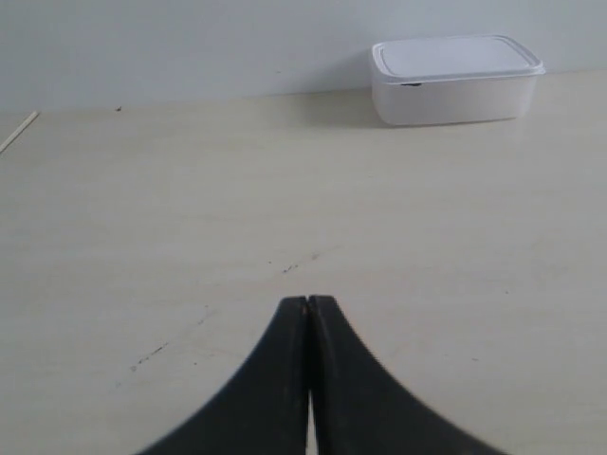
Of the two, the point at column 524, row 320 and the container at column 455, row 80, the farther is the container at column 455, row 80.
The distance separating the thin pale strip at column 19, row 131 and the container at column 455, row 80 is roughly 55 centimetres.
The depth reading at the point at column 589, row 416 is 27 centimetres.
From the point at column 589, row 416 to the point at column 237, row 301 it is 23 centimetres.
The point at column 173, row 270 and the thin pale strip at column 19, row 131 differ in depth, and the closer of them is the point at column 173, row 270.
